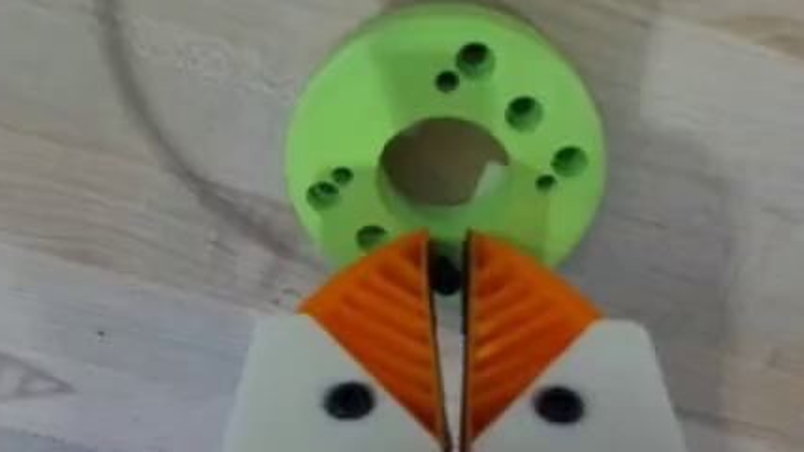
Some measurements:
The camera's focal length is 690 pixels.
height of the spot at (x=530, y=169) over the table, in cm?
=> Its height is 2.1 centimetres.
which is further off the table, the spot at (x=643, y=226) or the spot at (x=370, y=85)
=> It's the spot at (x=370, y=85).
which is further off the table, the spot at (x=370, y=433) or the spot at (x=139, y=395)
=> The spot at (x=370, y=433) is higher.
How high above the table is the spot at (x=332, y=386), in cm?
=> Its height is 10.7 centimetres.
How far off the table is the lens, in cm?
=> The camera is at 19.3 centimetres.
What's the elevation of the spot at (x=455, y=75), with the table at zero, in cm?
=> Its height is 1.5 centimetres.
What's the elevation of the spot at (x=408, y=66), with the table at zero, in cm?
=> It's 2.1 centimetres up.
